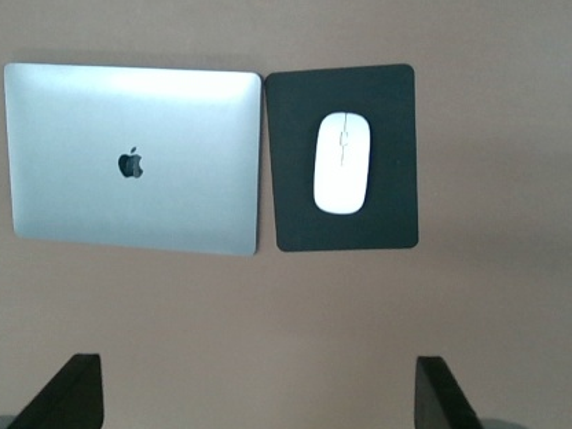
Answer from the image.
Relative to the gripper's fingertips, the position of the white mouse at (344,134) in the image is higher.
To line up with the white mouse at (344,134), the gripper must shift right.
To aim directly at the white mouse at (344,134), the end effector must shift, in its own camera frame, up.
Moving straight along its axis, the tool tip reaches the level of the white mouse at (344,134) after 17.0 inches.
